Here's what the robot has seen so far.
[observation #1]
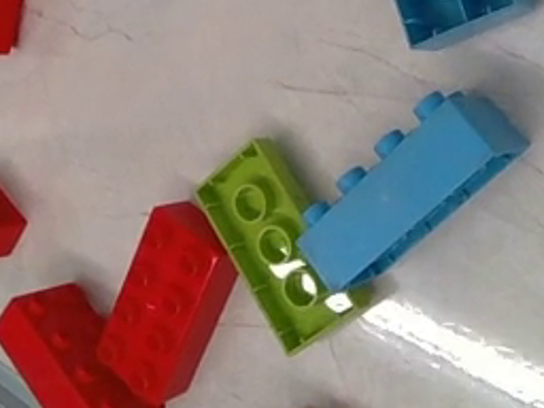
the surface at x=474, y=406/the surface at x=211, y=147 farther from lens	The surface at x=211, y=147.
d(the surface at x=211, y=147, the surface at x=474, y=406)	0.121 m.
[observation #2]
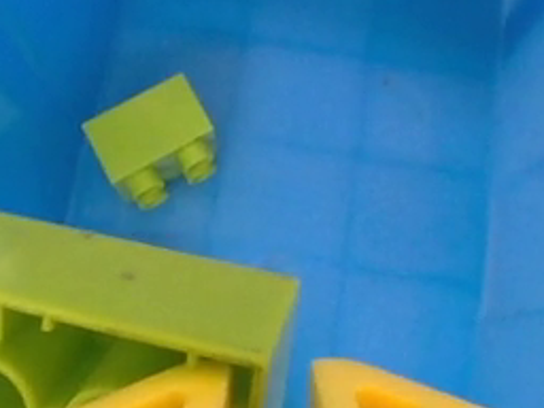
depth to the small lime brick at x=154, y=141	0.228 m.
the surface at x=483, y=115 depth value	0.265 m.
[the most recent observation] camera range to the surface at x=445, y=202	0.260 m.
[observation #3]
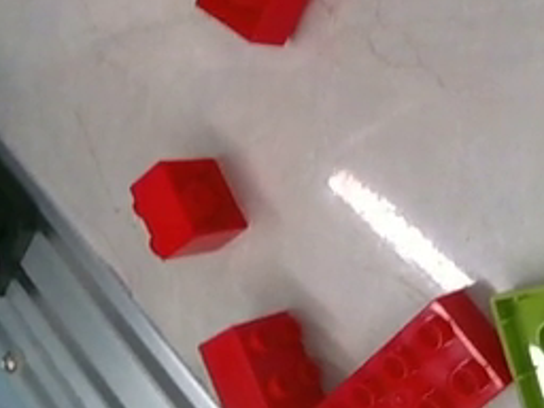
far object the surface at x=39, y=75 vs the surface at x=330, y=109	The surface at x=39, y=75.
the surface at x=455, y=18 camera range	0.266 m.
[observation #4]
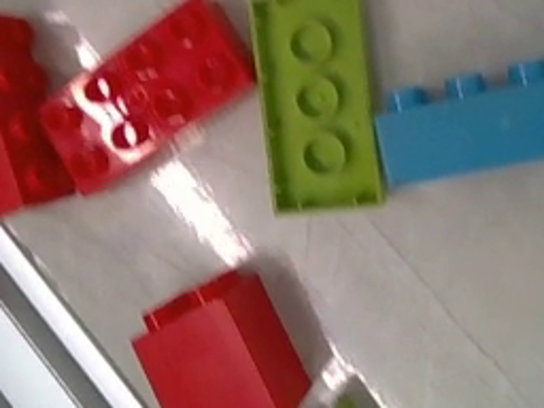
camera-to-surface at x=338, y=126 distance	0.239 m.
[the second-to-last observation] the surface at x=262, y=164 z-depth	0.316 m.
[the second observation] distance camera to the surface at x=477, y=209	0.260 m.
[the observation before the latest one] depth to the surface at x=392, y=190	0.285 m.
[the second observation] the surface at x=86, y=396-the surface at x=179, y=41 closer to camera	The surface at x=86, y=396.
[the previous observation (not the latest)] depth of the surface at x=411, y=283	0.283 m.
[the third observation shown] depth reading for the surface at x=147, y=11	0.346 m.
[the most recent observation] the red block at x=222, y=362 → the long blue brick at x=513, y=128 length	0.098 m.
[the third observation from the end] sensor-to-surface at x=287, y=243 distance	0.256 m.
